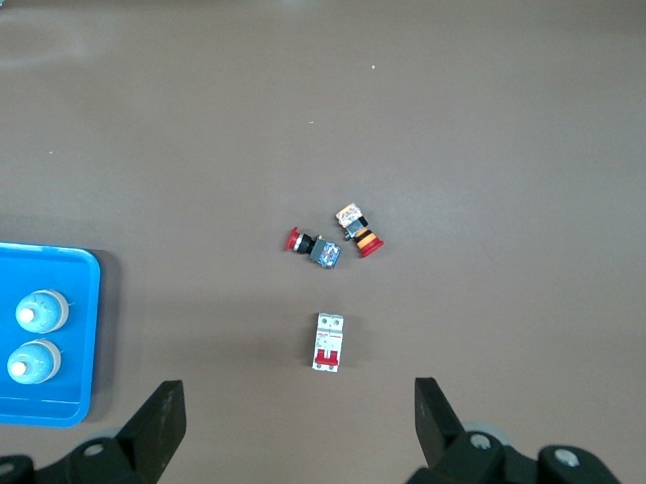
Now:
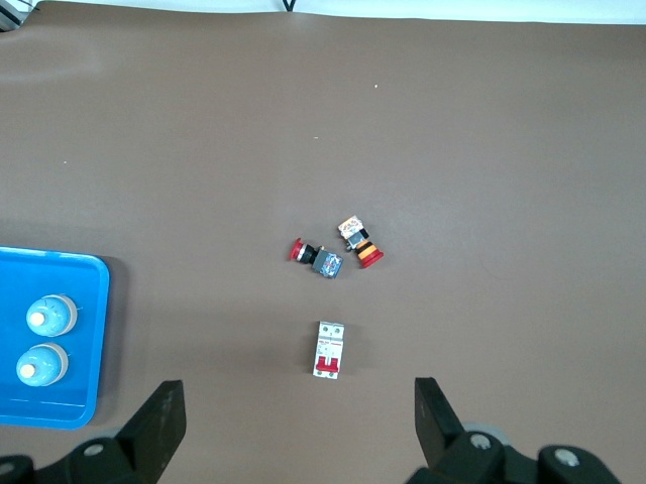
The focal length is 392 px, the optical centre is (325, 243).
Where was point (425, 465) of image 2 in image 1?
on the gripper
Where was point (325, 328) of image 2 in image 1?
[324, 320]
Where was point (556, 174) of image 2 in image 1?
[563, 157]
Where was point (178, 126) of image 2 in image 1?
[167, 113]
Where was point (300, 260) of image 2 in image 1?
[297, 250]
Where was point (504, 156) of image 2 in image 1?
[508, 138]
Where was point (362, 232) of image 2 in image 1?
[361, 220]
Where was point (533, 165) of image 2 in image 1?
[539, 147]
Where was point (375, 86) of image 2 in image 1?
[373, 67]
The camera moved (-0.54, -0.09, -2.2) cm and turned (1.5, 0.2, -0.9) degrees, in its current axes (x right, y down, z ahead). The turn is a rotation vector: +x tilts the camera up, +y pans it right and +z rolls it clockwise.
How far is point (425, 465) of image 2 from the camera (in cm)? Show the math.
In image 1: it moves with the camera, so can't triangulate
Depth ≈ 60.2 cm
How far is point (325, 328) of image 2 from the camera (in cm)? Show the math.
In image 1: (324, 320)
Lens distortion: small
Corrected for the turn = (324, 320) rotated by (-1.5, -0.2, 0.9) degrees = (321, 331)
Disparity in x = 321 - 325 = -4 px, too small to triangulate
Depth ≈ 56.9 cm
